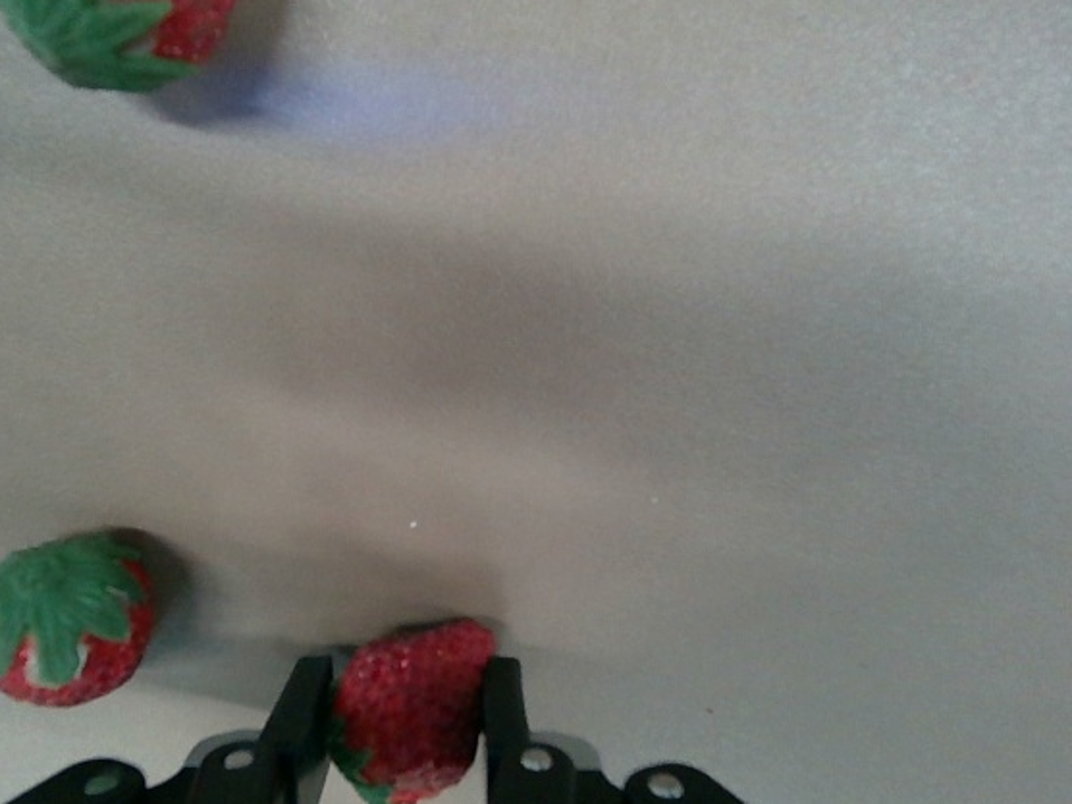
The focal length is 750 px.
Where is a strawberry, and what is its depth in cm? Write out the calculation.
Position in the image: (62, 616)
Opposite edges: (36, 548), (81, 702)
Apparent span = sqrt((81 - 36)^2 + (702 - 548)^2) = 160 px
Physical span: about 2.8 cm
Distance from the camera = focal length * physical span / apparent span = 750 * 2.8 / 160 = 13.1 cm
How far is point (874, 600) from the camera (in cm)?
15.2
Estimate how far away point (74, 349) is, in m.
0.132
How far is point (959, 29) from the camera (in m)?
0.111
